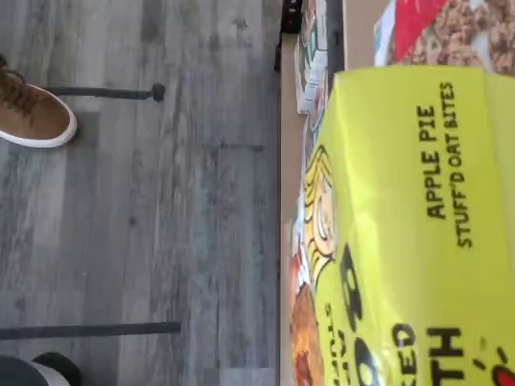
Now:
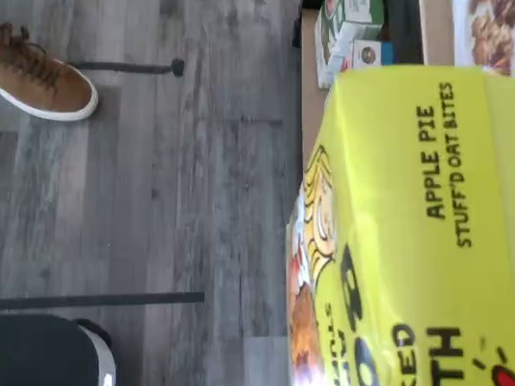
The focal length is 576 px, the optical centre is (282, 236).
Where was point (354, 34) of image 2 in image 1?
[326, 62]
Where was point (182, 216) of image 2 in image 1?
[160, 244]
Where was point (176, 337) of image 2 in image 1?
[151, 369]
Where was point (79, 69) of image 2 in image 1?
[57, 95]
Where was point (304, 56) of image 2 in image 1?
[284, 81]
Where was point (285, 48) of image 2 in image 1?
[266, 72]
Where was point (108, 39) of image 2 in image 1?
[89, 65]
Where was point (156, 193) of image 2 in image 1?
[134, 220]
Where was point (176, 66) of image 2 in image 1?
[157, 91]
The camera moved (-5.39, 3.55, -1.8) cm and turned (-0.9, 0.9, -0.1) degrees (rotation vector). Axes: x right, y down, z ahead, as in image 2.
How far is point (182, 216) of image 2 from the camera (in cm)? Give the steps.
In image 1: (160, 244)
Lens distortion: small
Corrected for the turn = (160, 244) rotated by (0.9, -0.9, 0.1) degrees = (151, 235)
Disparity in x = 151 - 182 = -31 px
Pixels from centre = 151 - 282 = -131 px
Depth = (focal length × move right - pixels from centre × move ahead) / disparity = (576 × (-5.39) - (-131) × (-1.8)) / (-31) = (-3104.64 - 235.8) / (-31) = -3340.44 / (-31) = 107.8 cm
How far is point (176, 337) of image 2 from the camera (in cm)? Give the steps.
In image 1: (151, 369)
Lens distortion: small
Corrected for the turn = (151, 369) rotated by (0.9, -0.9, 0.1) degrees = (142, 360)
Disparity in x = 142 - 176 = -34 px
Pixels from centre = 142 - 282 = -140 px
Depth = (focal length × move right - pixels from centre × move ahead) / disparity = (576 × (-5.39) - (-140) × (-1.8)) / (-34) = (-3104.64 - 252) / (-34) = -3356.64 / (-34) = 98.7 cm
